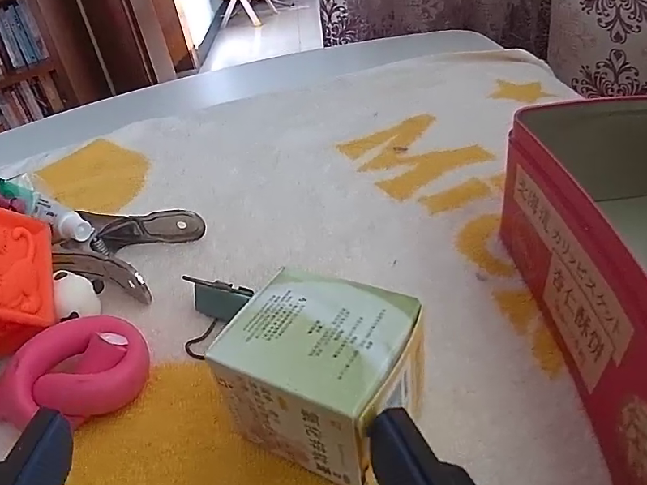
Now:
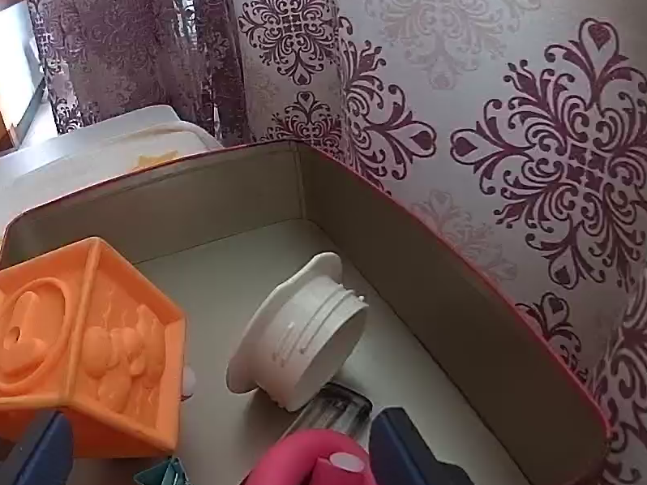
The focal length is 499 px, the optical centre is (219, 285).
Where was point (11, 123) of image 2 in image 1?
[193, 44]
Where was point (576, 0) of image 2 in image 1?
out of view
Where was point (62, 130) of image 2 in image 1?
[332, 40]
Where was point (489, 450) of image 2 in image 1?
out of view
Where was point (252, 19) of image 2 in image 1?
out of view
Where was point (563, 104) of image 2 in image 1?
out of view
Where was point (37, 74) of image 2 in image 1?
out of view
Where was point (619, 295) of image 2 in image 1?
out of view
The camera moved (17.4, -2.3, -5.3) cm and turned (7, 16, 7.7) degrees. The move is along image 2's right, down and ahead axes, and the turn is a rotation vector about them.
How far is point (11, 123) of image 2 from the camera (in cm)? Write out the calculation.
Match in image 1: (193, 44)
Lens distortion: too large to triangulate
Depth ≈ 261.8 cm
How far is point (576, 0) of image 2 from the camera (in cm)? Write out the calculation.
Match in image 1: out of view, so can't triangulate
Depth ≈ 14.8 cm
